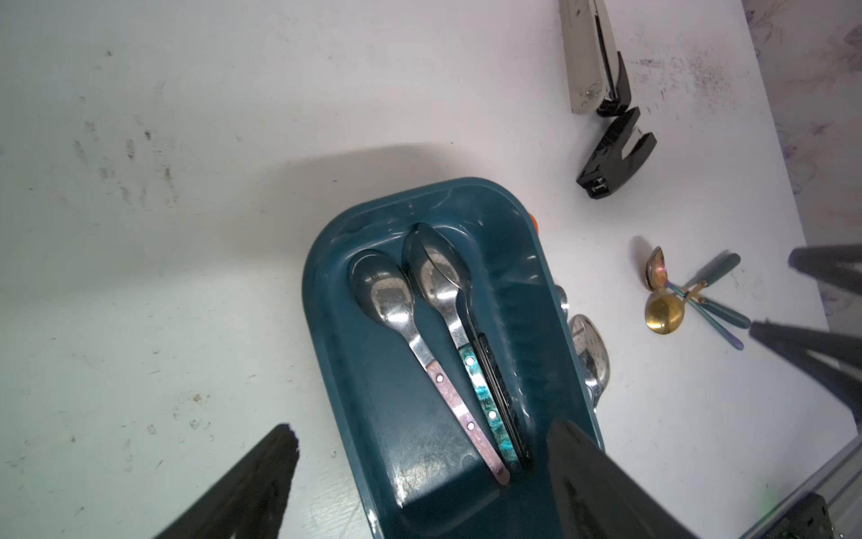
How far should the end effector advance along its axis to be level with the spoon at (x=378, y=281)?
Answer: About 135 mm, forward only.
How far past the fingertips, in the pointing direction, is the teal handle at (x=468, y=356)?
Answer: Approx. 127 mm.
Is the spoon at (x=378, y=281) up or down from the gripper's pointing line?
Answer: To aim directly at the spoon at (x=378, y=281), the end effector must shift, in its own frame, down.
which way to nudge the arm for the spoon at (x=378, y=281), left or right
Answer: Left!
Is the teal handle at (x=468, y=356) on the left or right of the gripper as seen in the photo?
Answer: right
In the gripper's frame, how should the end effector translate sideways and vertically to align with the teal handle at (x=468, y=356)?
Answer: Move 34 mm to the right and 85 mm down.
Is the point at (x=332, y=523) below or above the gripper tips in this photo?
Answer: The point at (x=332, y=523) appears below the gripper tips in the photo.
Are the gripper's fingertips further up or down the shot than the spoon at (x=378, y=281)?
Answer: In the shot, the gripper's fingertips appear further down.
